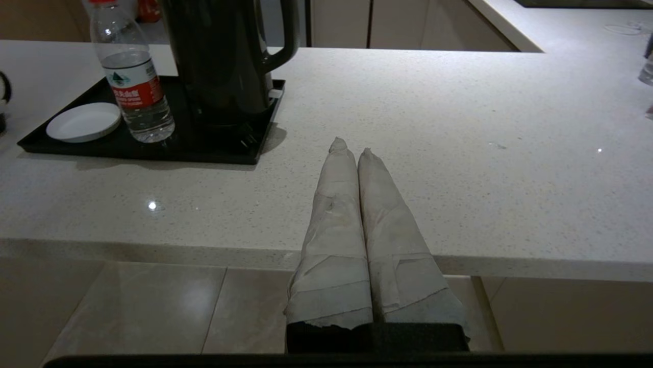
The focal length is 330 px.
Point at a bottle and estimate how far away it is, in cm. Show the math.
Position in the image: (116, 33)
Edge pixels: (106, 77), (151, 60)
Apparent span = √((151 - 106)² + (77 - 60)²) = 48 px
True span ≈ 5.8 cm
Distance = focal length × true span / apparent span = 330 × 5.8 / 48 = 39.9 cm
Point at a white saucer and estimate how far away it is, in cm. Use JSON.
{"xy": [82, 124], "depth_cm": 46.6}
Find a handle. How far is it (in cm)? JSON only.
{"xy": [275, 60], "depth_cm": 47.8}
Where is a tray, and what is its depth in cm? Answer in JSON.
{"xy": [194, 146], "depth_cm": 45.8}
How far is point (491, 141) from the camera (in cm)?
49.5
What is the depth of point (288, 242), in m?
0.352
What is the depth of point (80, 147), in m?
0.435
